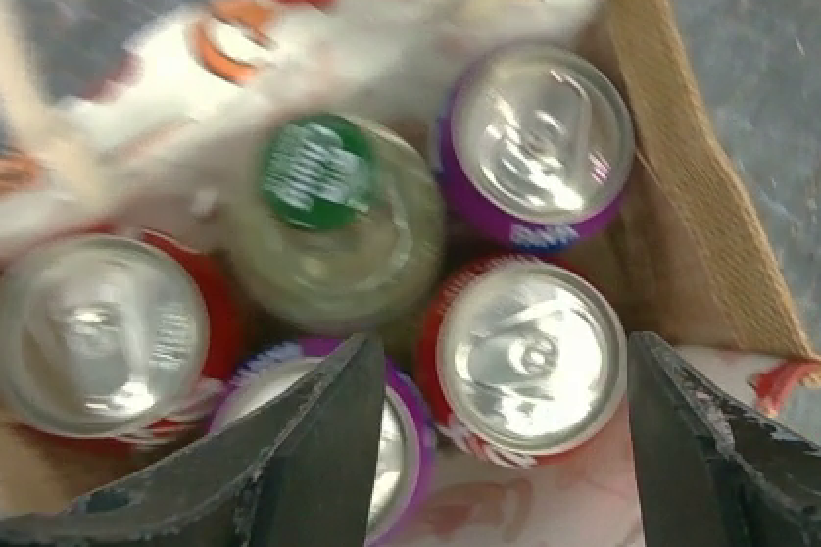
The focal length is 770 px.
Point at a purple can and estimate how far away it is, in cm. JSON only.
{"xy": [537, 144], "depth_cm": 23.0}
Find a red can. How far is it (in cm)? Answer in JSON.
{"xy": [524, 363], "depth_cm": 21.8}
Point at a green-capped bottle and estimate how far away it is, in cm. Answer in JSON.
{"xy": [328, 216], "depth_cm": 16.3}
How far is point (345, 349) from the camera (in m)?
0.131
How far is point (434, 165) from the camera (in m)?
0.243
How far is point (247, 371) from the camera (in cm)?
21.5
